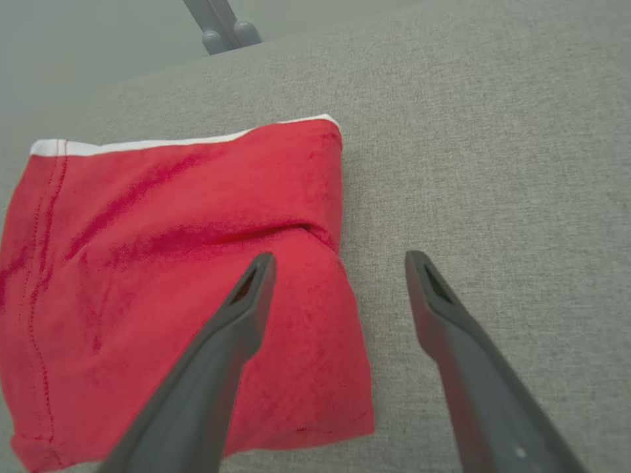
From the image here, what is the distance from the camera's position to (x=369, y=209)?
17.7 centimetres

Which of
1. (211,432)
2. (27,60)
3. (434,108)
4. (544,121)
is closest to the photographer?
(211,432)

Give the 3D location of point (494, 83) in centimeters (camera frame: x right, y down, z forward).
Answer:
(11.1, -9.4, 19.4)

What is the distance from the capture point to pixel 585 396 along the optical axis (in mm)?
119

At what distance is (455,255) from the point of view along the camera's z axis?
6.06 inches

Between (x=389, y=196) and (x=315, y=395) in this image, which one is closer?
(x=315, y=395)

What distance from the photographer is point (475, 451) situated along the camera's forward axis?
0.059m

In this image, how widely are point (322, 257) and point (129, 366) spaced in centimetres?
9.0

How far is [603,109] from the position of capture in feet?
0.549

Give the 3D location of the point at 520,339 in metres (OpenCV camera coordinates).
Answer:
(0.086, 0.043, 0.132)

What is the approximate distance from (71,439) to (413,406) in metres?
0.139

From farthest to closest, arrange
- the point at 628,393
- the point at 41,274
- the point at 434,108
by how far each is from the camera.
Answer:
the point at 434,108 > the point at 41,274 > the point at 628,393

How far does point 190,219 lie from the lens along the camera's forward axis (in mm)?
146

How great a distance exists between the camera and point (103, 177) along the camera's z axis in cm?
16.4

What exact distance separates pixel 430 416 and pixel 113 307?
144mm

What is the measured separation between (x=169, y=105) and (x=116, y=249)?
0.591 feet

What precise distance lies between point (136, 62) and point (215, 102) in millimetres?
560

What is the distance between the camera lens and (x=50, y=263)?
0.498ft

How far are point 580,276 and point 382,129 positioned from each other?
130 mm

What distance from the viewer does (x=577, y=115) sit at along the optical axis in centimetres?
17.0

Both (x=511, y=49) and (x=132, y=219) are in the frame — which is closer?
(x=132, y=219)

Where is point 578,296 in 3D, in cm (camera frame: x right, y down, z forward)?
(11.2, 2.6, 13.3)

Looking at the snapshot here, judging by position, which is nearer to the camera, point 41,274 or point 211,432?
point 211,432
